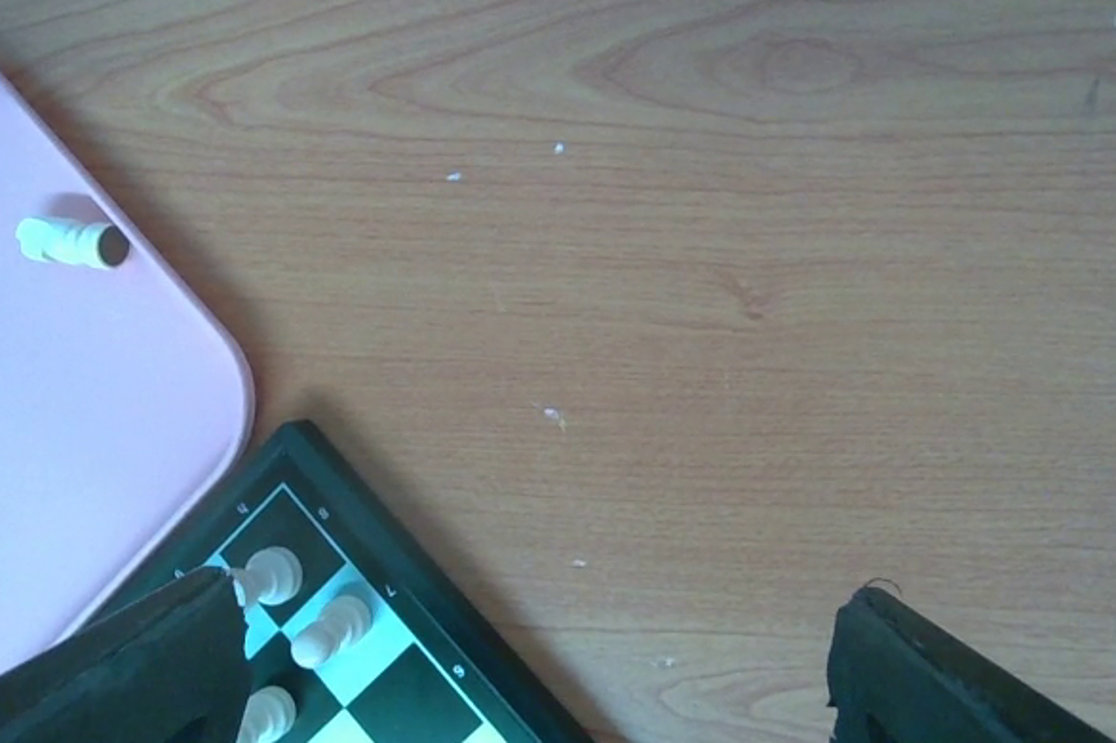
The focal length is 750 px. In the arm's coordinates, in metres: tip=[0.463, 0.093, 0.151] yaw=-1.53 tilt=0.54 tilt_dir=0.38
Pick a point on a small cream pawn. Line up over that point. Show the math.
Small cream pawn: at (270, 715)
Where the gripper would land: (635, 494)
Gap right in the image ≈ -0.107 m
Gap up in the image ≈ -0.067 m
Image right, in the arm's axes = (cos(yaw), sin(yaw)) = (cos(-1.53), sin(-1.53)) = (0.041, -0.999)
Image up, in the arm's axes = (-sin(yaw), cos(yaw)) = (0.999, 0.041)
Move = gap right × image right + gap up × image up = -0.107 × (0.041, -0.999) + (-0.067) × (0.999, 0.041) = (-0.071, 0.104) m
Target = tip + move = (0.463, 0.093) + (-0.071, 0.104) = (0.392, 0.197) m
Length of the move = √((-0.071)² + 0.104²) = 0.126 m
Lined up before the move (within 0.02 m)? 0.126 ≥ 0.02, so no
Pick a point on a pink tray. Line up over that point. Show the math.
Pink tray: at (88, 392)
Where the gripper would land: (635, 494)
Gap right in the image ≈ -0.195 m
Gap up in the image ≈ 0.031 m
Image right, in the arm's axes = (cos(yaw), sin(yaw)) = (cos(-1.53), sin(-1.53)) = (0.041, -0.999)
Image up, in the arm's axes = (-sin(yaw), cos(yaw)) = (0.999, 0.041)
Move = gap right × image right + gap up × image up = -0.195 × (0.041, -0.999) + 0.031 × (0.999, 0.041) = (0.023, 0.196) m
Target = tip + move = (0.463, 0.093) + (0.023, 0.196) = (0.486, 0.289) m
Length of the move = √(0.023² + 0.196²) = 0.197 m
Lined up before the move (within 0.02 m)? 0.197 ≥ 0.02, so no
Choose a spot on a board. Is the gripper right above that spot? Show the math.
Board: at (426, 719)
Where the gripper would land: (635, 494)
Gap right in the image ≈ -0.061 m
Gap up in the image ≈ -0.068 m
Image right, in the arm's axes = (cos(yaw), sin(yaw)) = (cos(-1.53), sin(-1.53)) = (0.041, -0.999)
Image up, in the arm's axes = (-sin(yaw), cos(yaw)) = (0.999, 0.041)
Move = gap right × image right + gap up × image up = -0.061 × (0.041, -0.999) + (-0.068) × (0.999, 0.041) = (-0.070, 0.058) m
Target = tip + move = (0.463, 0.093) + (-0.070, 0.058) = (0.393, 0.151) m
Length of the move = √((-0.070)² + 0.058²) = 0.091 m
Lined up (within 0.02 m)? 0.091 ≥ 0.02, so no
